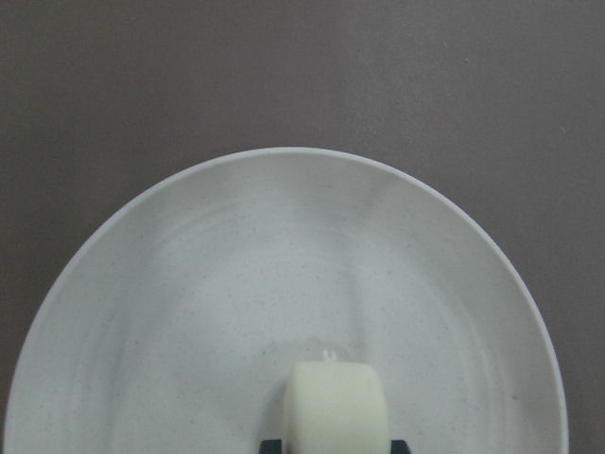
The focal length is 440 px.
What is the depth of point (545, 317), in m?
0.205
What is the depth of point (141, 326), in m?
0.175
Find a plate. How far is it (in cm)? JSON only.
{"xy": [263, 260], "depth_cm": 19.2}
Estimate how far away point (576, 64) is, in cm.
25.0
